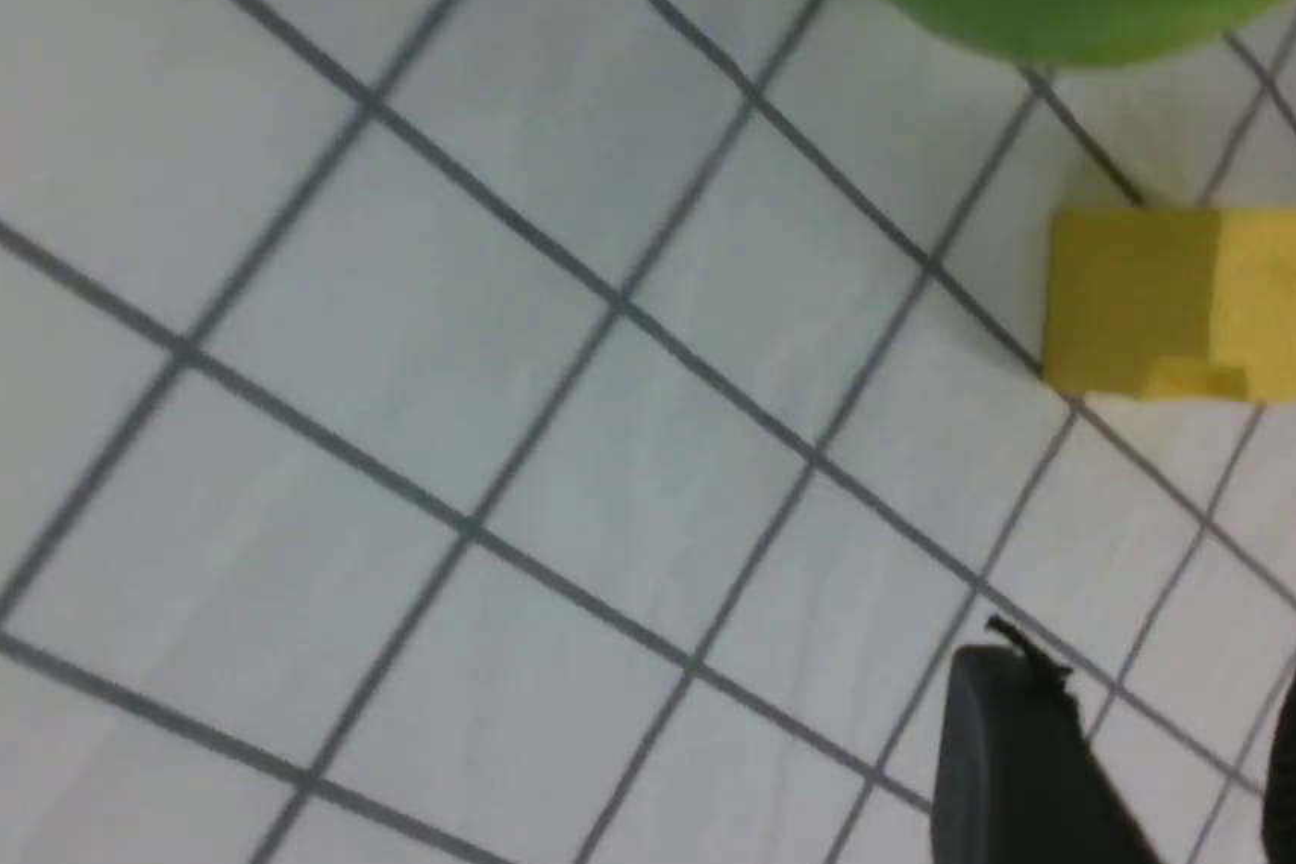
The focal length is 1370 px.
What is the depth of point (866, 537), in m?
0.23
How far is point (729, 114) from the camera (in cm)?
21.0
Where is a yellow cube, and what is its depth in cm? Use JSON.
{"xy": [1193, 293], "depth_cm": 22.3}
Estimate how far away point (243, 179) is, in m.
0.17
